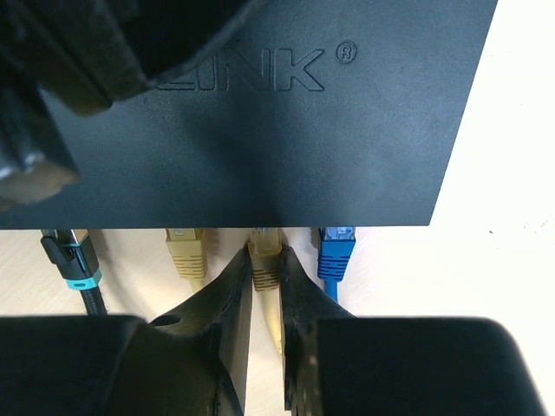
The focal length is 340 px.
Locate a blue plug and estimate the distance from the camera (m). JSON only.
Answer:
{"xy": [336, 251], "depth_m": 0.137}

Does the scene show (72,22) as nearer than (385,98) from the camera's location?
Yes

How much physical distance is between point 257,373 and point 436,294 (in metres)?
0.109

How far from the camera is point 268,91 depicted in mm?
86

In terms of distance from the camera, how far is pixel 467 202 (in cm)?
14.2

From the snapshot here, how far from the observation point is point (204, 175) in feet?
0.324

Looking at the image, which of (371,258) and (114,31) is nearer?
(114,31)

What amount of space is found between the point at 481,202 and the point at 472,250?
1.05 inches

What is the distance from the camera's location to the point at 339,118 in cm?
9.1

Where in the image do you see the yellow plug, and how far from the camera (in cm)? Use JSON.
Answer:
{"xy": [265, 253], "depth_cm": 13.9}

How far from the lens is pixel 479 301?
17.6 centimetres

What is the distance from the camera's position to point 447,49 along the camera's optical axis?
82mm

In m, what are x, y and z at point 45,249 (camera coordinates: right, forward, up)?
(-0.087, 0.126, -0.014)

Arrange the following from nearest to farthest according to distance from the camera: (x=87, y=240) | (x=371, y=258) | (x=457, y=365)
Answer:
1. (x=457, y=365)
2. (x=87, y=240)
3. (x=371, y=258)

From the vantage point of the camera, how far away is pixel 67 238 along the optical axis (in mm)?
128

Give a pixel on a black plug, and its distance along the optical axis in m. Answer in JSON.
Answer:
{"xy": [74, 261], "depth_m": 0.133}

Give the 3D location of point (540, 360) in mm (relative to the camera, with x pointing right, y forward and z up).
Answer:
(160, 208, -92)

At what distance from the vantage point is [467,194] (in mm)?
140

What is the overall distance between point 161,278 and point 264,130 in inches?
3.81

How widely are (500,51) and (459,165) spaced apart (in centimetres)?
4.1
